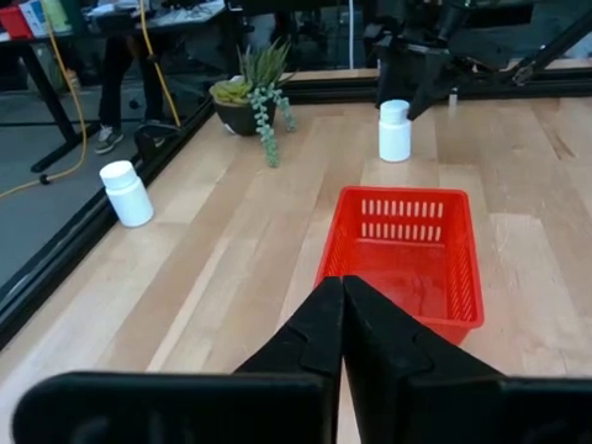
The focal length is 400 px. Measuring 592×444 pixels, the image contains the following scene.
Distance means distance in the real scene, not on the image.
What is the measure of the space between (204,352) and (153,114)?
2.279 metres

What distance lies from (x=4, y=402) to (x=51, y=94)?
9.501ft

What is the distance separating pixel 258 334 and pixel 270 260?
8.8cm

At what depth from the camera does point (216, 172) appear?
56.0cm

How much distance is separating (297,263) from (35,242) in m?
1.978

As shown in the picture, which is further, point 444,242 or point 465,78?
point 465,78

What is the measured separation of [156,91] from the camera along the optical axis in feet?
7.353

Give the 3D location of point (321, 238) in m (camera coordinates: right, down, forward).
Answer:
(0.027, 0.018, 0.423)

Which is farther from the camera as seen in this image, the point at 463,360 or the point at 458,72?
the point at 458,72

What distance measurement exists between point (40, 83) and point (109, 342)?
2864 mm

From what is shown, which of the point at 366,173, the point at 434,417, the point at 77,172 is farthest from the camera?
the point at 77,172

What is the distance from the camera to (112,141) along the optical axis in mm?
2705

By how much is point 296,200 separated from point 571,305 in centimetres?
29.1

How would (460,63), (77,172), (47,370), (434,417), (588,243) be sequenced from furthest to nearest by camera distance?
(77,172)
(460,63)
(588,243)
(47,370)
(434,417)

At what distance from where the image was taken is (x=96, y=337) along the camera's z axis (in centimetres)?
35.3

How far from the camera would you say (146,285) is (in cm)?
39.9

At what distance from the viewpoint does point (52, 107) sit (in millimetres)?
2677

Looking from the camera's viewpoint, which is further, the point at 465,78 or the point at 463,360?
the point at 465,78

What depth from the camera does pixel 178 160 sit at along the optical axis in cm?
60.2

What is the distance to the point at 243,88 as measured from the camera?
597 mm

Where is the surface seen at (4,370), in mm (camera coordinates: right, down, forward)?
(-247, 126, 334)

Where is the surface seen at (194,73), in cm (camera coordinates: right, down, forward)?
(-72.7, -106.1, 285.5)

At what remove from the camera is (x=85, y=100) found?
10.221 feet
